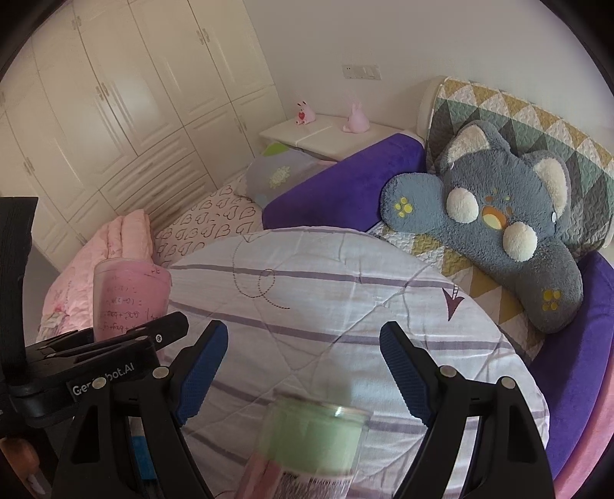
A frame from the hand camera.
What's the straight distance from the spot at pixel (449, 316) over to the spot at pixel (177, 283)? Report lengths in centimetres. It comes to 32.4 cm.
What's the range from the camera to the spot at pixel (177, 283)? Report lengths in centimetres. I'd say 29.5 cm.
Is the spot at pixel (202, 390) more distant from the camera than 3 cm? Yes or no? yes
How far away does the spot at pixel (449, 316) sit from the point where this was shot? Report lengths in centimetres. 17.5 cm, roughly.
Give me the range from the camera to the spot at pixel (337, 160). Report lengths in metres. Approximately 0.935 m.
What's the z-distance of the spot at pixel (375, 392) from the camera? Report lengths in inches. About 6.1 in.
